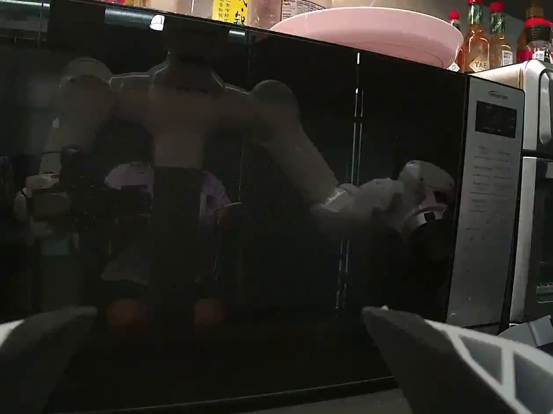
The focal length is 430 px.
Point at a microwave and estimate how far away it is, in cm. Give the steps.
Location: (226, 188)
Endpoints: (208, 407), (240, 26)
Size in the image = sqrt((240 - 208)^2 + (407 - 26)^2) = 382 px
True size ≈ 29.1 cm
Distance from the camera = focal length * true size / size in the image = 430 * 29.1 / 382 = 32.8 cm
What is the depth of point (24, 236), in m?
0.273
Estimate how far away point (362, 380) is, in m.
0.376
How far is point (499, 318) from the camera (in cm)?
43.2
